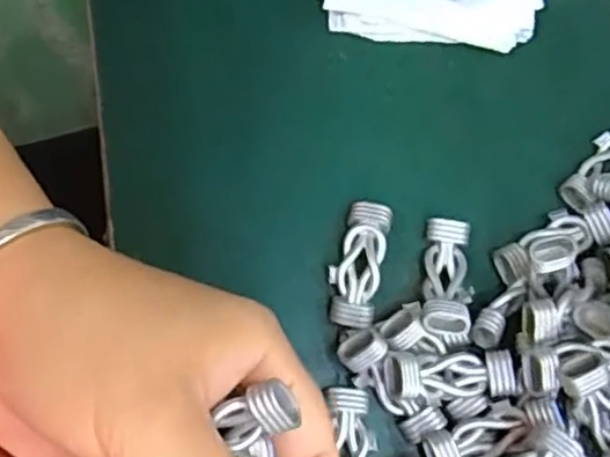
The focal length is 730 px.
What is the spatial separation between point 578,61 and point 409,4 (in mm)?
72

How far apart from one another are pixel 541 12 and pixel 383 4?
0.210 ft

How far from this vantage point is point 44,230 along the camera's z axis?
0.20 metres

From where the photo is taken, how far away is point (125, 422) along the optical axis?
0.17 m

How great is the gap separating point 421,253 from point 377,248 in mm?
19

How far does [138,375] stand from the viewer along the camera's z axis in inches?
6.93

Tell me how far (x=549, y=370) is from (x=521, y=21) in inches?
5.36

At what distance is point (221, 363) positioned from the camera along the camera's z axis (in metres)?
0.19

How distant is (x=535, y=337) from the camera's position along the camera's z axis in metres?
0.25

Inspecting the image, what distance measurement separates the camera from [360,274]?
0.26 metres

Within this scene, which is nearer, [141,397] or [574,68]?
[141,397]

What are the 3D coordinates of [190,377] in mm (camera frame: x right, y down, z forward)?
(-29, 37, 183)

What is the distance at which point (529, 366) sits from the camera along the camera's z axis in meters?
0.25

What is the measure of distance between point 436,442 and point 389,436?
0.071 feet

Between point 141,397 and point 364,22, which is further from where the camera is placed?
point 364,22

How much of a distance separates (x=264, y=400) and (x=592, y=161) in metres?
0.17

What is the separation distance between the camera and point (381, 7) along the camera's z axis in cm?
29.1

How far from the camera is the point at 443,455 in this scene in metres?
0.25

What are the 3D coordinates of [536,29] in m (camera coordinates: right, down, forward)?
(0.094, -0.081, 0.296)

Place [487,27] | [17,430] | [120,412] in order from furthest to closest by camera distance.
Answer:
[487,27], [17,430], [120,412]

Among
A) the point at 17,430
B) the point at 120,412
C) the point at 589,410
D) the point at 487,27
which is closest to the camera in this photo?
the point at 120,412

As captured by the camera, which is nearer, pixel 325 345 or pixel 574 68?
pixel 325 345

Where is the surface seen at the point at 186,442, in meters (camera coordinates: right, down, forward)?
(-0.028, 0.051, 0.175)
